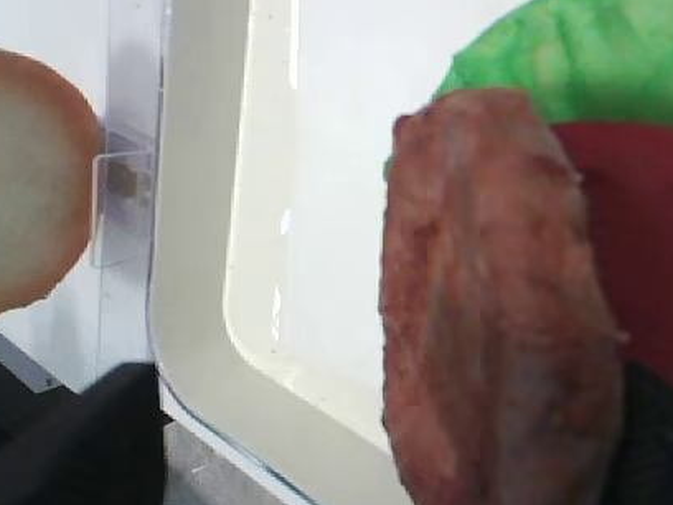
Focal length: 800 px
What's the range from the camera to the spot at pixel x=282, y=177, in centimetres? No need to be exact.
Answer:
It's roughly 25 centimetres from the lens.
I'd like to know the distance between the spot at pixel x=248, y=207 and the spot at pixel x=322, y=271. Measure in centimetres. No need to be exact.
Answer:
Approximately 4 centimetres.
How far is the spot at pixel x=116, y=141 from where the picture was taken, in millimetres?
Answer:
300 millimetres from the camera.
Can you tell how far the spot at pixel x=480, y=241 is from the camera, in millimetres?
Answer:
Estimated at 107 millimetres.
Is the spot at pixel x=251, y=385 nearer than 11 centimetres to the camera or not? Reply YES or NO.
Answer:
NO.
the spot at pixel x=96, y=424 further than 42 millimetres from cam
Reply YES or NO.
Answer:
YES.
